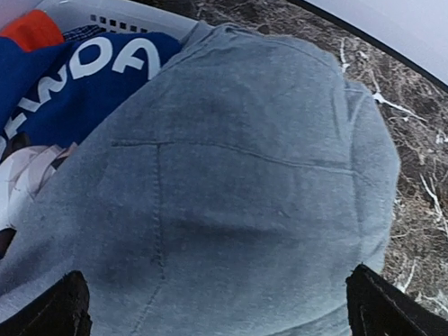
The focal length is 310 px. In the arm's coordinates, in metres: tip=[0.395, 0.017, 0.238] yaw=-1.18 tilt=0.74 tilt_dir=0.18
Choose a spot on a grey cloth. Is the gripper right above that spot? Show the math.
Grey cloth: at (216, 213)
Where the gripper would land: (208, 278)
Error right in the picture ~ 0.004 m
Error up in the picture ~ 0.026 m
Picture right, in the arm's axes = (cos(yaw), sin(yaw)) = (cos(-1.18), sin(-1.18)) = (0.381, -0.925)
Picture up, in the arm's axes = (-sin(yaw), cos(yaw)) = (0.925, 0.381)
Move = error right * picture right + error up * picture up = 0.004 * (0.381, -0.925) + 0.026 * (0.925, 0.381) = (0.026, 0.006) m
Goal = tip + move = (0.395, 0.017) + (0.026, 0.006) = (0.421, 0.023) m
Length of the move = sqrt(0.026**2 + 0.006**2) = 0.027 m
Lined up (within 0.02 m)? 0.027 >= 0.02, so no
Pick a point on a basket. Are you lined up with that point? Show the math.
Basket: at (72, 10)
Where the gripper would land: (208, 278)
Error right in the picture ~ -0.109 m
Error up in the picture ~ 0.201 m
Picture right, in the arm's axes = (cos(yaw), sin(yaw)) = (cos(-1.18), sin(-1.18)) = (0.381, -0.925)
Picture up, in the arm's axes = (-sin(yaw), cos(yaw)) = (0.925, 0.381)
Move = error right * picture right + error up * picture up = -0.109 * (0.381, -0.925) + 0.201 * (0.925, 0.381) = (0.144, 0.177) m
Goal = tip + move = (0.395, 0.017) + (0.144, 0.177) = (0.539, 0.194) m
Length of the move = sqrt(0.144**2 + 0.177**2) = 0.228 m
Lined up (within 0.02 m)? 0.228 >= 0.02, so no
